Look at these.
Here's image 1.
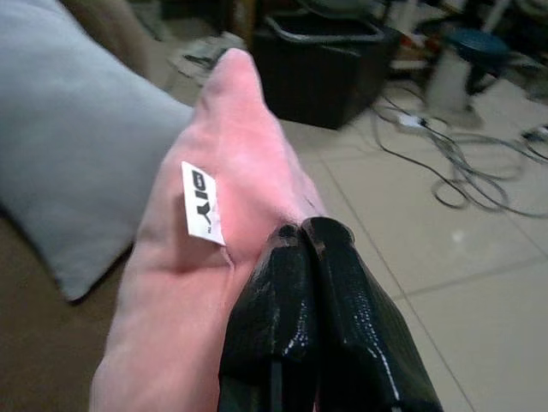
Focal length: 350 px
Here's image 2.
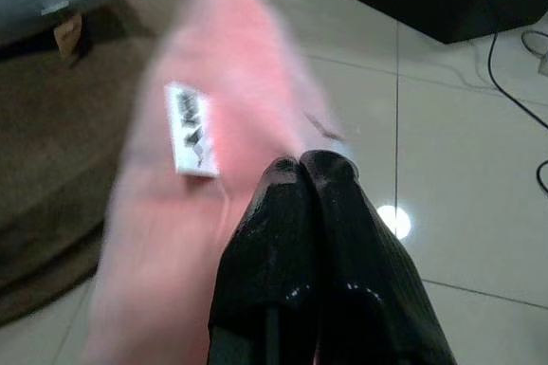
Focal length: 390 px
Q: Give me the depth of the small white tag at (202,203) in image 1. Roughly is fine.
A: Approximately 5 in.
